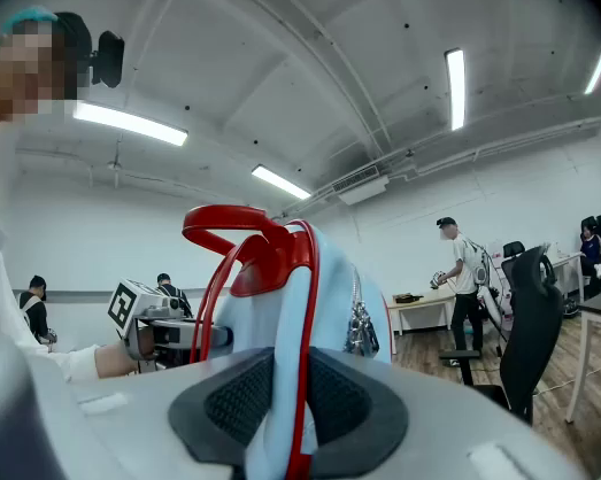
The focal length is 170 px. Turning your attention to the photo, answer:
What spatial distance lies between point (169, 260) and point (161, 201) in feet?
3.46

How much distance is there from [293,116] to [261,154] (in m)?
0.82

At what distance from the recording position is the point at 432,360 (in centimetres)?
167.6

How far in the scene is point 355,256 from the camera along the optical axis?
393.1 centimetres

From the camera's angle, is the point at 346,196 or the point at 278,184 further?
the point at 346,196

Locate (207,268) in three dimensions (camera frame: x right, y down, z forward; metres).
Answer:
(-1.727, 0.497, 2.937)

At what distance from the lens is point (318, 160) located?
130.38 inches

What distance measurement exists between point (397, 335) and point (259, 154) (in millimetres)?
4303

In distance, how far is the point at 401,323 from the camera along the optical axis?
3047mm

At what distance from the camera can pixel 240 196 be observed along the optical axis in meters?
3.48

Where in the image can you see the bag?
(280,302)

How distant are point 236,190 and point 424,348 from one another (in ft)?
14.49

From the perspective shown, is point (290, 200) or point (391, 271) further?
point (290, 200)

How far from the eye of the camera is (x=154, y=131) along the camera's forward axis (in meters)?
1.35

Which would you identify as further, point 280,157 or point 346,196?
point 346,196

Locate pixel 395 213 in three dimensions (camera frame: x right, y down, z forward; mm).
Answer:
(2049, -612, 3539)

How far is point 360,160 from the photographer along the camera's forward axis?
3.48m

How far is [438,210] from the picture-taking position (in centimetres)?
300.3
